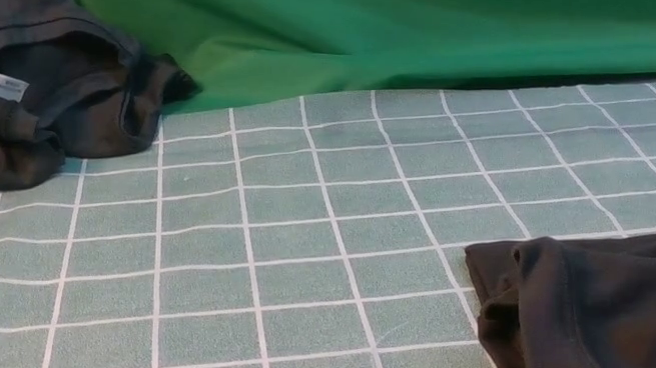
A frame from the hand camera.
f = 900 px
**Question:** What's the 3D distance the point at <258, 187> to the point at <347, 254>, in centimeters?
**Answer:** 9.1 cm.

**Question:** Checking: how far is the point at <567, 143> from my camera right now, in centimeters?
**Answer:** 57.6 cm.

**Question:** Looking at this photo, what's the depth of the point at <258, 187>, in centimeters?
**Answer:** 53.3 cm.

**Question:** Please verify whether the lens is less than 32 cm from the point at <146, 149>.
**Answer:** No.

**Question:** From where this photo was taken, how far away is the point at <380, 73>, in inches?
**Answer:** 25.2 in.

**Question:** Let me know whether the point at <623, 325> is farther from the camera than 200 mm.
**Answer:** Yes.

